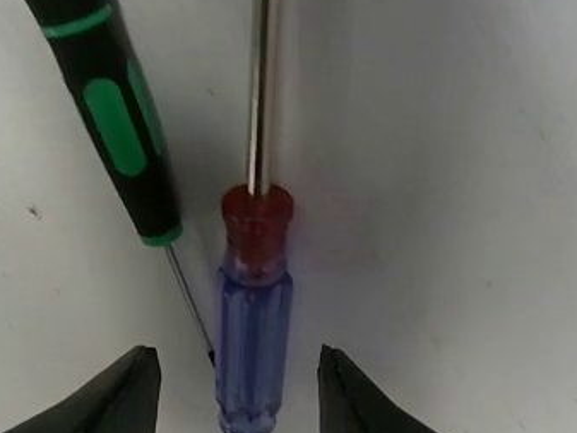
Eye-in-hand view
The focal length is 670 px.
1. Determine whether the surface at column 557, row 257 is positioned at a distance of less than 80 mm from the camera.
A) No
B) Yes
A
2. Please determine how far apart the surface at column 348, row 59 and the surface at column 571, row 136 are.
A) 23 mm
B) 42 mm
B
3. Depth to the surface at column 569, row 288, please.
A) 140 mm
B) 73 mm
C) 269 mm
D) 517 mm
A
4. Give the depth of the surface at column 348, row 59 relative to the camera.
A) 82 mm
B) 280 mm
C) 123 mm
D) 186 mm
C
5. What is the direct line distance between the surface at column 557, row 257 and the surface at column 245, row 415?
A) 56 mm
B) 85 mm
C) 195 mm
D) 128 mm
B
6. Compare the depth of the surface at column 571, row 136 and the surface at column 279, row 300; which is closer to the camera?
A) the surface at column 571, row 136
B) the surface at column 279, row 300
A
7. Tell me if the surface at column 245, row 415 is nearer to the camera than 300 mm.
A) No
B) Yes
B
